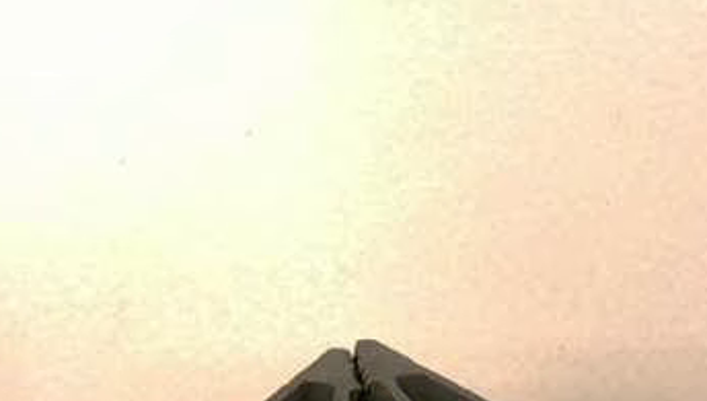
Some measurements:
**Question:** What's the z-distance of the spot at pixel column 685, row 196 from the camera, in millimeters? Leave out the unit.
**Answer:** 346

**Question:** Find the depth of the spot at pixel column 124, row 64. (in millimeters) Leave out the unit.
**Answer:** 381

**Question:** I'm checking: the spot at pixel column 666, row 231 further than 800 millimetres from the camera? Yes or no?
**Answer:** no

**Question:** camera to the spot at pixel column 547, row 286 distance pls
(in millimeters) Leave out the unit.
**Answer:** 336

